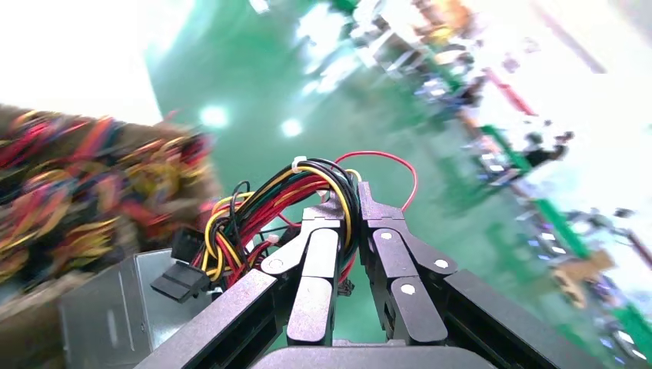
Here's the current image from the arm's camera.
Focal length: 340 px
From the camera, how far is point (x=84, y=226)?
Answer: Roughly 29.0 cm from the viewpoint.
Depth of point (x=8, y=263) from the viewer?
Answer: It's about 26.3 cm away.
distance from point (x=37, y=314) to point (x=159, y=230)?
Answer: roughly 11.4 cm
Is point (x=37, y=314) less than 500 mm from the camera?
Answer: yes
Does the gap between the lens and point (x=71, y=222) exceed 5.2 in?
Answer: yes
